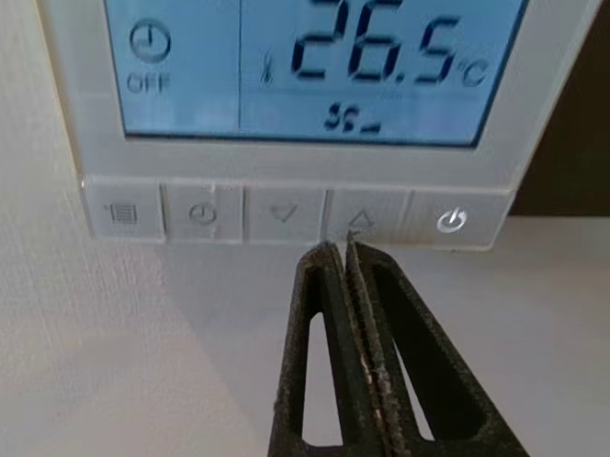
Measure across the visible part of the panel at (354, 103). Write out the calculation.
Real span ≈ 8.4 cm
Edge pixels: (61, 103), (556, 103)
Apparent span = 556 − 61 = 495 px
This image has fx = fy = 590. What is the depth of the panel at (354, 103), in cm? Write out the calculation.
Distance from the camera = focal length × real span ÷ apparent span = 590 × 8.4 ÷ 495 = 10.0 cm
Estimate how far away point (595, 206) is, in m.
0.13
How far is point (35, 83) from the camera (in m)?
0.12
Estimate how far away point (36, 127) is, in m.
0.12
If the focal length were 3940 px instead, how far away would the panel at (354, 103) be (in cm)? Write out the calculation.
Distance from the camera = focal length × real span ÷ apparent span = 3940 × 8.4 ÷ 495 = 66.9 cm
